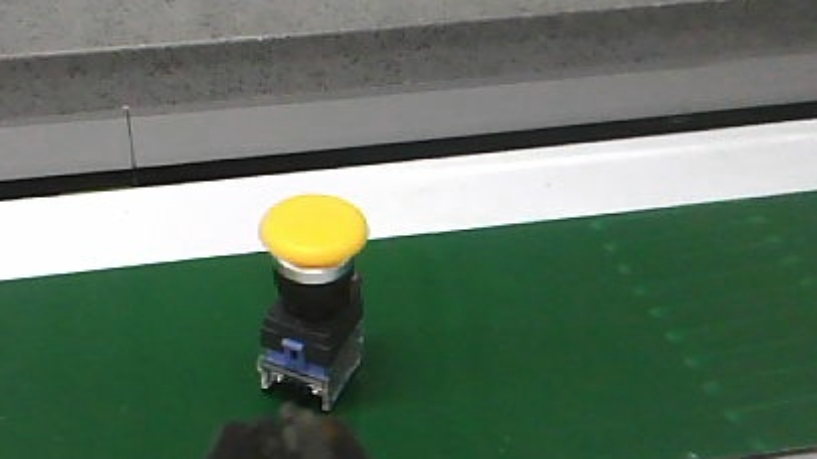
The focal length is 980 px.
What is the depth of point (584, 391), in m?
0.376
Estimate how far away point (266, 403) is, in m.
0.375
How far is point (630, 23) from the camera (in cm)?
59.1
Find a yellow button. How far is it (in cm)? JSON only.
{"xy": [306, 232], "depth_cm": 33.4}
